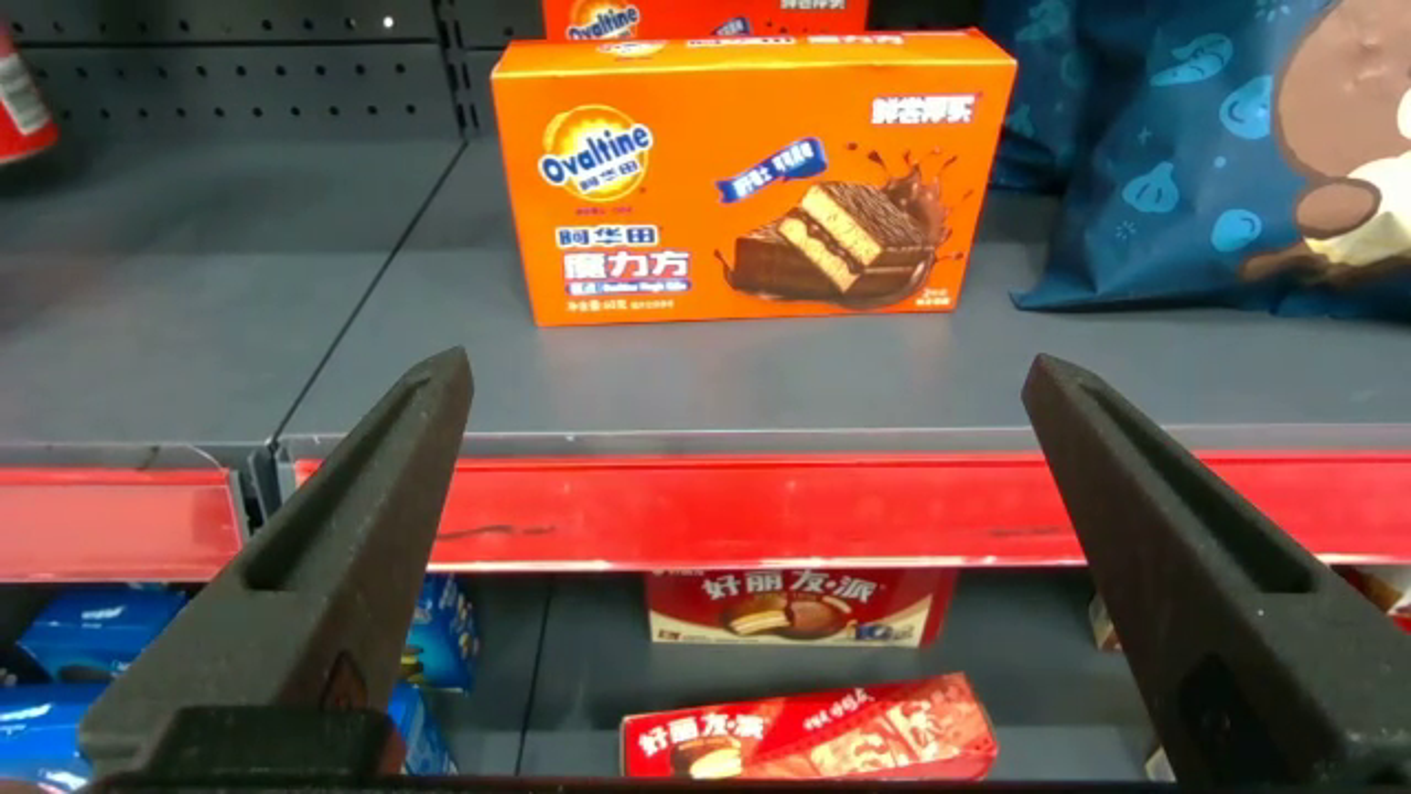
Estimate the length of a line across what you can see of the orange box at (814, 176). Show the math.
True size ≈ 17.9 cm
Edges: (507, 184), (988, 173)
Size in the image = √((988 − 507)² + (184 − 173)²) = 481 px
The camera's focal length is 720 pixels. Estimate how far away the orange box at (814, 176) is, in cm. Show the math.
Depth = focal length × true size ÷ size in the image = 720 × 17.9 ÷ 481 = 26.8 cm
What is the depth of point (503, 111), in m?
0.255
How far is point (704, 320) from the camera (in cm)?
30.7
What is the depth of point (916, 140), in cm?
25.8
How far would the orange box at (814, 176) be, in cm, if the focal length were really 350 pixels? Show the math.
Depth = focal length × true size ÷ size in the image = 350 × 17.9 ÷ 481 = 13.0 cm
